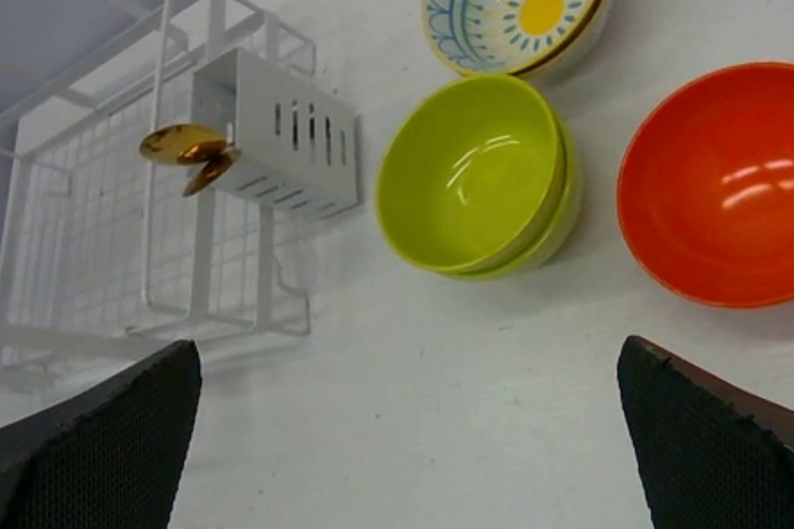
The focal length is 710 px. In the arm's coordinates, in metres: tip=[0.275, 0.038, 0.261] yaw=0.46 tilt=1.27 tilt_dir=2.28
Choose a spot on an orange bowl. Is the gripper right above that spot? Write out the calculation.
Orange bowl: pixel (753, 183)
Going straight down, the gripper lands at: (731, 411)
Error right in the image ≈ 0.028 m
Error up in the image ≈ 0.107 m
Image right, in the arm's axes = (cos(yaw), sin(yaw)) = (cos(0.46), sin(0.46)) = (0.896, 0.444)
Image up, in the arm's axes = (-sin(yaw), cos(yaw)) = (-0.444, 0.896)
Move = error right · image right + error up · image up = 0.028 · (0.896, 0.444) + 0.107 · (-0.444, 0.896) = (-0.022, 0.108) m
Goal = tip + move = (0.275, 0.038) + (-0.022, 0.108) = (0.253, 0.146) m
Length of the move = √((-0.022)² + 0.108²) = 0.110 m
Lined up (within 0.02 m)? 0.110 ≥ 0.02, so no
